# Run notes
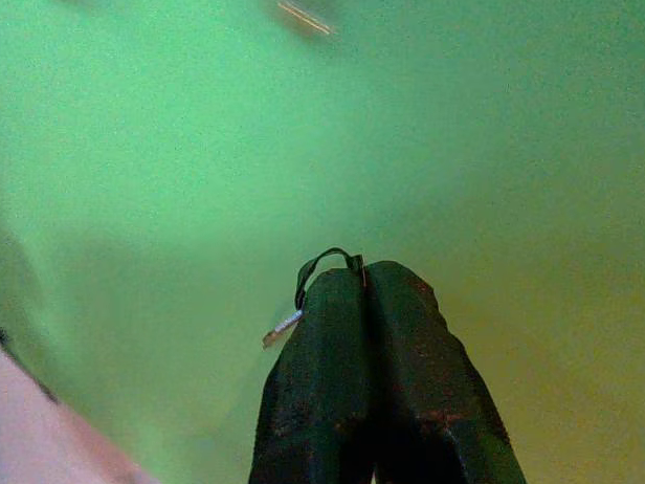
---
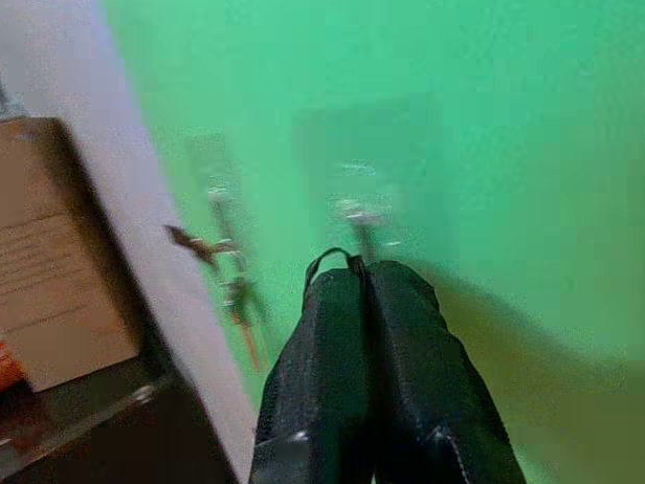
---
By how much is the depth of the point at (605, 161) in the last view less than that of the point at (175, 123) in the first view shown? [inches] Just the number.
3.4

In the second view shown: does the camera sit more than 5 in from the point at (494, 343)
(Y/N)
N.

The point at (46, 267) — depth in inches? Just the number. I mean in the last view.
24.7

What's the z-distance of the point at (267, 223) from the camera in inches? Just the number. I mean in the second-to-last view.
5.3

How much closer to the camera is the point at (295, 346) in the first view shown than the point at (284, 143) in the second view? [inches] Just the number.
1.9

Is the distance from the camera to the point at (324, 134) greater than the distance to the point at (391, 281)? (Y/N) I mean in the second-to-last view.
Y.

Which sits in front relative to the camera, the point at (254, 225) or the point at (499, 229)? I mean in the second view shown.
point at (499, 229)

